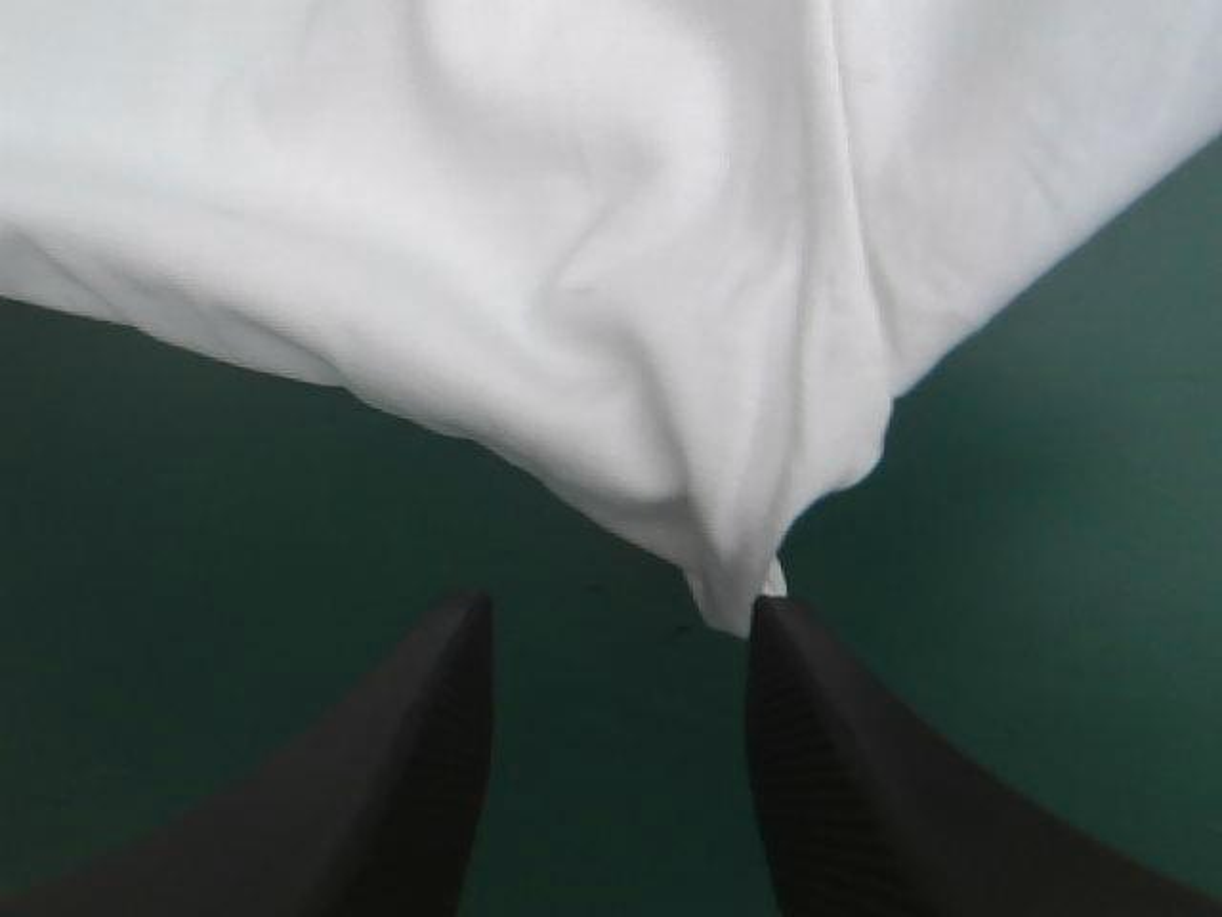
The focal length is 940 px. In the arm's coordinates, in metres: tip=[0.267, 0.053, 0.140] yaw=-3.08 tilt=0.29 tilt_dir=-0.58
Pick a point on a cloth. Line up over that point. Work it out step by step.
Cloth: pixel (646, 247)
Spot straight below the gripper: (679, 545)
Error right in the image ≈ -0.008 m
Error up in the image ≈ 0.053 m
Image right, in the arm's axes = (cos(yaw), sin(yaw)) = (cos(-3.08), sin(-3.08)) = (-0.998, -0.062)
Image up, in the arm's axes = (-sin(yaw), cos(yaw)) = (0.062, -0.998)
Move = error right * image right + error up * image up = -0.008 * (-0.998, -0.062) + 0.053 * (0.062, -0.998) = (0.011, -0.052) m
Goal = tip + move = (0.267, 0.053) + (0.011, -0.052) = (0.278, 0.001) m
Distance to move = sqrt(0.011^2 + (-0.052)^2) = 0.053 m
Lined up before the move (within 0.02 m)? 0.053 >= 0.02, so no
